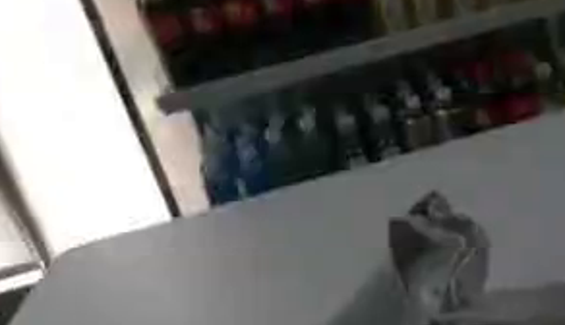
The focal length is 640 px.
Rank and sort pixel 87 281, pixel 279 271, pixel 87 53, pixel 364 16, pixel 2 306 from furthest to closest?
pixel 2 306, pixel 87 53, pixel 364 16, pixel 87 281, pixel 279 271

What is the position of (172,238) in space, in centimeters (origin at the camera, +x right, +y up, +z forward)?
(-8.5, -6.2, 54.7)

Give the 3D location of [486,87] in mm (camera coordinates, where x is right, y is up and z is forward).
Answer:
(425, 157, 1287)

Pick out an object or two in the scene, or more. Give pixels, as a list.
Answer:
- T-shirt (436, 250)

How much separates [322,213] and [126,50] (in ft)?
5.076

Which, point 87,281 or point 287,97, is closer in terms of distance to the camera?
point 87,281

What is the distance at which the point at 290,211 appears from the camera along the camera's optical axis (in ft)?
1.714

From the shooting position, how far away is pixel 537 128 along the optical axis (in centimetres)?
52.2

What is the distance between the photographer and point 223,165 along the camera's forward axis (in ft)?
4.551

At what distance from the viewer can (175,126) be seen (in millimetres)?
2023

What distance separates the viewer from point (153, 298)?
469 millimetres

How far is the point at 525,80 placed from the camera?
4.181ft

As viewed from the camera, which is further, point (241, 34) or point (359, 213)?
point (241, 34)

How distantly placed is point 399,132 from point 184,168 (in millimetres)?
895

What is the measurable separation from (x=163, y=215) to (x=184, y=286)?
170.8 cm

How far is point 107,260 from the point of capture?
0.552 meters

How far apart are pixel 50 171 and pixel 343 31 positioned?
3.859 feet

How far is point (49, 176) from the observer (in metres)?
2.105
